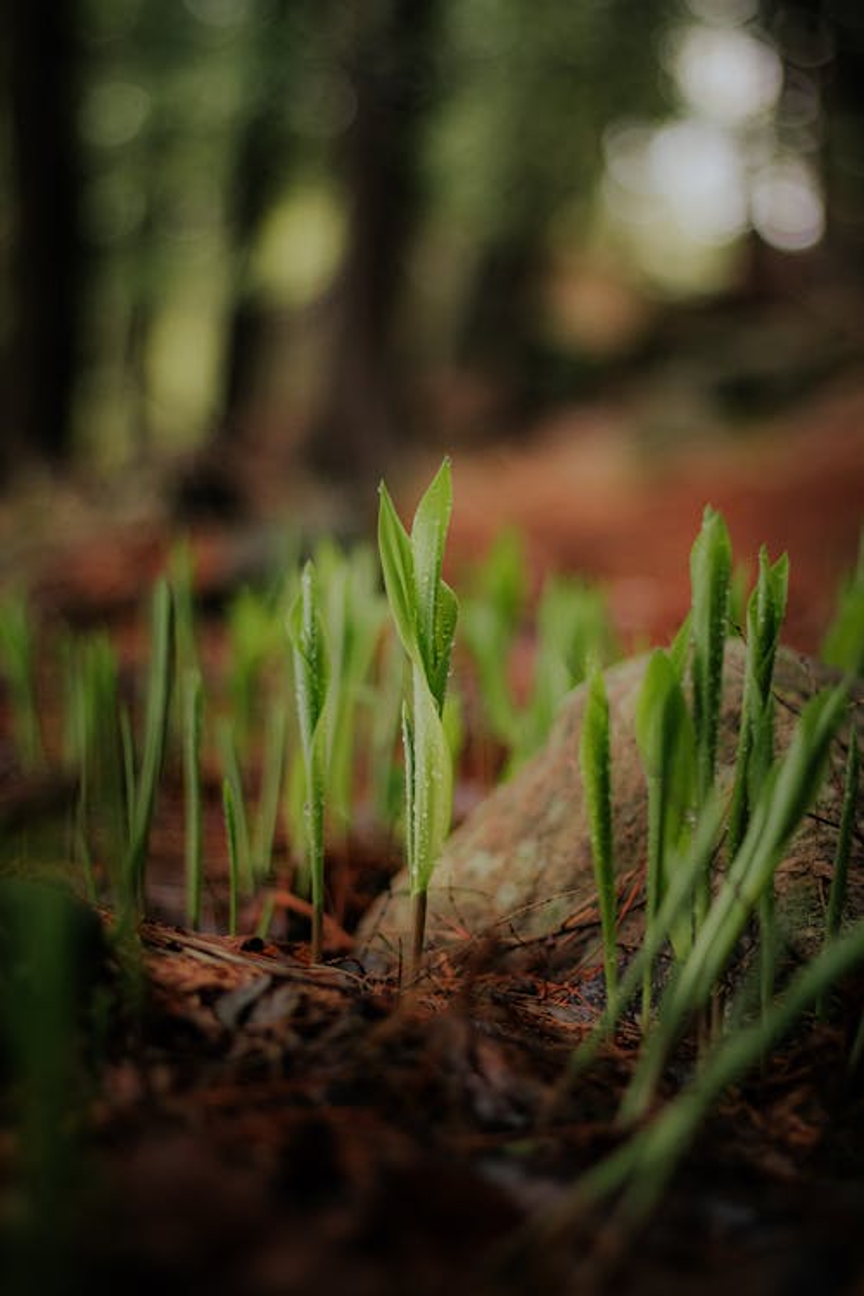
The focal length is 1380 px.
The mossy rock vs the tall green sprout at <427, 674>, which is nearer the lens?
(1) the mossy rock
(2) the tall green sprout
Answer:
2
Longest visible extent of the plant stem at <419, 933>?
(1) 4.4 cm
(2) 2.1 cm
Answer:
2
Determine whether the blade of grass at <742, 887> or the tall green sprout at <427, 674> is larger by longest dimension.
(1) the blade of grass
(2) the tall green sprout
Answer:
2
From where this photo was taken, how far away is the blade of grass at <742, 887>?
(1) 28.5 cm
(2) 48.0 cm
Answer:
1
How far is the blade of grass at <742, 887> to the plant stem at <419, 933>?
(1) 11.4 cm
(2) 16.5 cm
(3) 5.4 cm
(4) 7.8 cm
Answer:
4
Tell me the width of the plant stem at <419, 933> in the real world. Report lengths in cm.
Answer:
0.3 cm
How far does the camera sit from the pointed green leaf at <707, 638>?
(1) 270.2 cm
(2) 65.1 cm
(3) 31.9 cm
(4) 132.6 cm
Answer:
3
